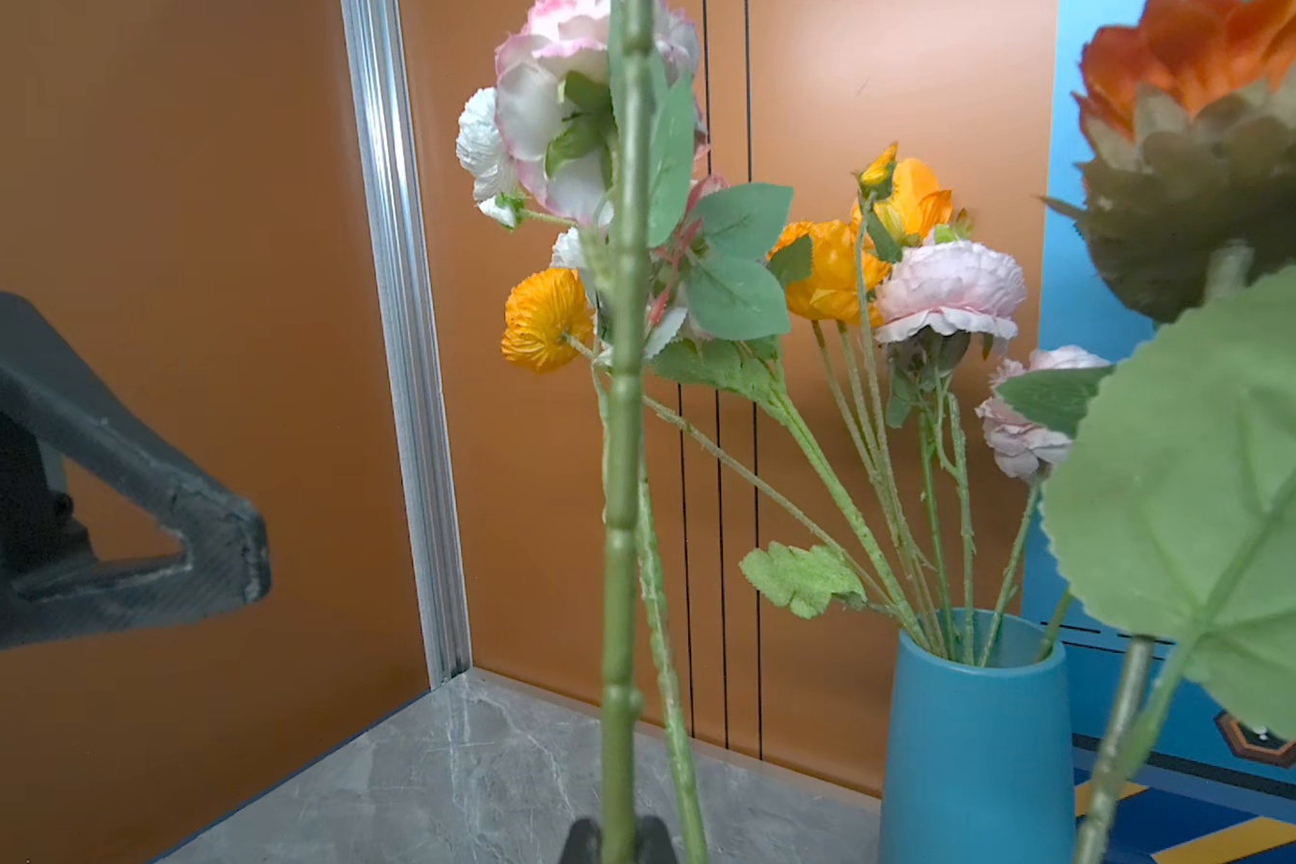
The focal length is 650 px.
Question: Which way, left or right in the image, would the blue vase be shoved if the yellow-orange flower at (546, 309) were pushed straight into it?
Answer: right

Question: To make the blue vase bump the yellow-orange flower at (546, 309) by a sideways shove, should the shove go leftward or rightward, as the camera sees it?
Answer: leftward

